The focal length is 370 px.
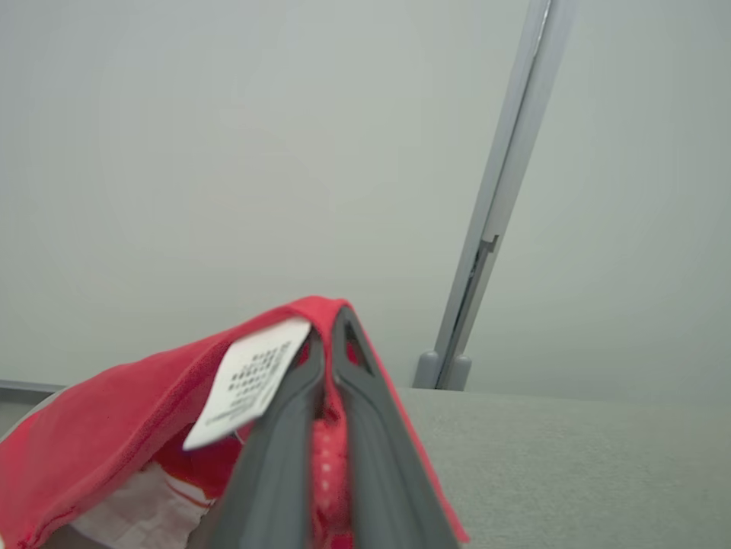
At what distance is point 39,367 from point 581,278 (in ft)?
3.643

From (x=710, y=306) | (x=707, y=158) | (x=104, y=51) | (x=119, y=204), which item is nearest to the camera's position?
(x=104, y=51)

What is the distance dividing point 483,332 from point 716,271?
484mm

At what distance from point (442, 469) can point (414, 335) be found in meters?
0.437

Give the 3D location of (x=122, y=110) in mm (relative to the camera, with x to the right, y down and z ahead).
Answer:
(-376, -255, 559)

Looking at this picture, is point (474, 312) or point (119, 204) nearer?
point (119, 204)

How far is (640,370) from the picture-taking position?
2.847 feet

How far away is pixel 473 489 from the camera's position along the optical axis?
324mm

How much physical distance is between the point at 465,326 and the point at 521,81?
1.460 feet

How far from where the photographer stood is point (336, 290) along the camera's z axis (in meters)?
0.715

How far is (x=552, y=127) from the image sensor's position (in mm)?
650

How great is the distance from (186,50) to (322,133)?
0.231 m

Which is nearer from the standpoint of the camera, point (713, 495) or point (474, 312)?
point (713, 495)

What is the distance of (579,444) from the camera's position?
408mm

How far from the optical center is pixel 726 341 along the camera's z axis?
86.2 centimetres

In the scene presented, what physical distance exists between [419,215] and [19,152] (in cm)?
67.3

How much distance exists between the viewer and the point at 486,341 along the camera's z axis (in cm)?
79.9

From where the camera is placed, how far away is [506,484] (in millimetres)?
336

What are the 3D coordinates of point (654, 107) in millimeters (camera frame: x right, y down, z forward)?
(480, -277, 655)

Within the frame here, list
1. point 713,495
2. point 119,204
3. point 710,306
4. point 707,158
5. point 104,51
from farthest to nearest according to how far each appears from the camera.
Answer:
point 710,306 > point 707,158 > point 119,204 > point 104,51 > point 713,495

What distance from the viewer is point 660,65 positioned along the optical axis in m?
0.631

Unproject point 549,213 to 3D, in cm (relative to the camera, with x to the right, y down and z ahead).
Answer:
(33.0, -10.9, 70.6)

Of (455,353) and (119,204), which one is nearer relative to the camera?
(119,204)
